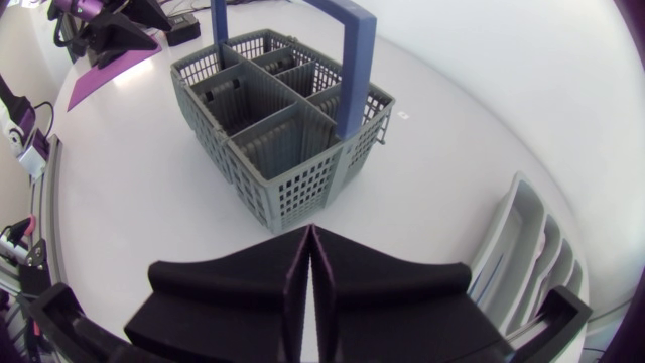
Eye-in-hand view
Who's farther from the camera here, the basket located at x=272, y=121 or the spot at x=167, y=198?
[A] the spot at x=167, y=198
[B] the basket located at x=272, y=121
[A] the spot at x=167, y=198

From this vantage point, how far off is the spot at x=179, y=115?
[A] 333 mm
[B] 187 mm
[A] 333 mm

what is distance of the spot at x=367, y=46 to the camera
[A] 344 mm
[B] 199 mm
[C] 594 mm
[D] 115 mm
[D] 115 mm

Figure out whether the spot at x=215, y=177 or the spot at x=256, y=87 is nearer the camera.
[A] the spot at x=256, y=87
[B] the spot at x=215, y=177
[A] the spot at x=256, y=87

